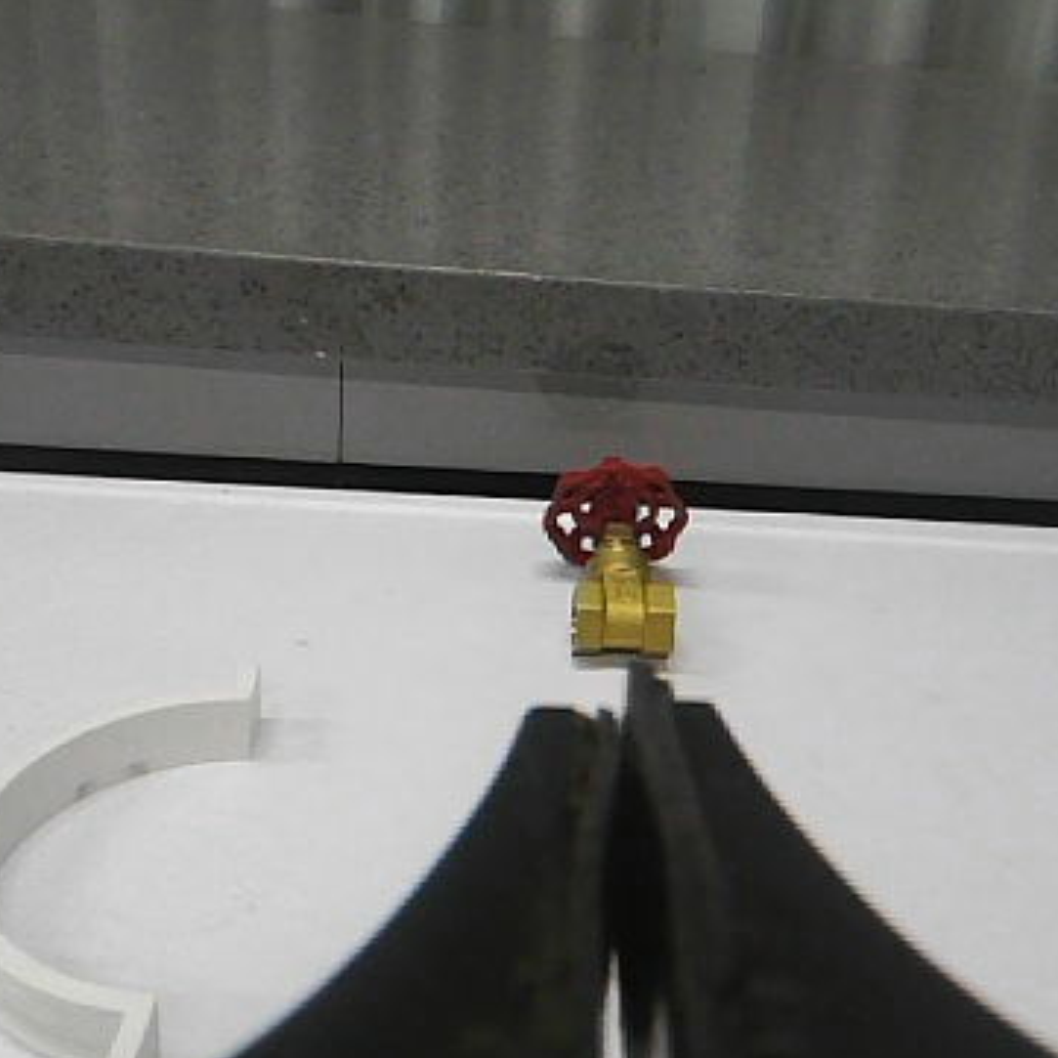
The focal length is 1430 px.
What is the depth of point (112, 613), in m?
0.49
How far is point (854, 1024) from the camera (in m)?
0.07
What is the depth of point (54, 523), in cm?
54.3
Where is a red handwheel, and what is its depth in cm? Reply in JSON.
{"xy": [622, 490], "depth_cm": 52.4}
